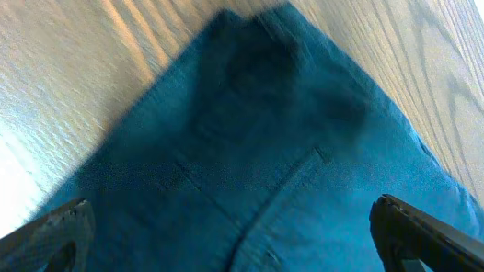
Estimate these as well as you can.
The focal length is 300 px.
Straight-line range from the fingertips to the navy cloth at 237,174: 0.10 m.
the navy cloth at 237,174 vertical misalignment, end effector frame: Down 0.05 m.
